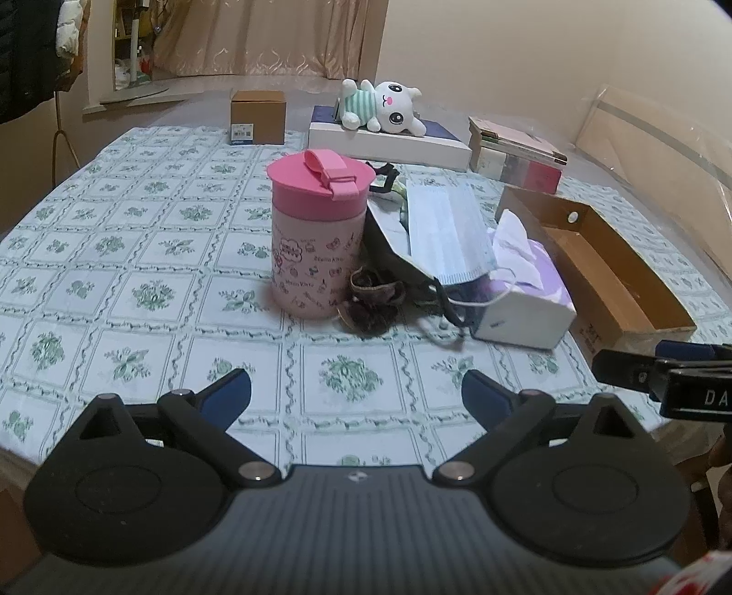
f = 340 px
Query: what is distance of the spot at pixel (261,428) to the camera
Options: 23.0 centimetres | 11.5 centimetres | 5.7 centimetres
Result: 23.0 centimetres
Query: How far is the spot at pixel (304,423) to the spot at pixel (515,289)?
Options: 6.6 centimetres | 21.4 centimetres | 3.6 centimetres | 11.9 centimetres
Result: 21.4 centimetres
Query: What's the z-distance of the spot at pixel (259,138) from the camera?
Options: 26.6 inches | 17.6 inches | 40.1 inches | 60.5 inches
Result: 26.6 inches
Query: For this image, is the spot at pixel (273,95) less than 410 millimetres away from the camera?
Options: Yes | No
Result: No
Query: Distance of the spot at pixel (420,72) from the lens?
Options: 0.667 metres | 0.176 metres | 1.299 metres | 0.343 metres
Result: 1.299 metres
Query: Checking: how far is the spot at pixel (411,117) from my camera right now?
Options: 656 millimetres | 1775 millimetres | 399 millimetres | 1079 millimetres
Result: 656 millimetres
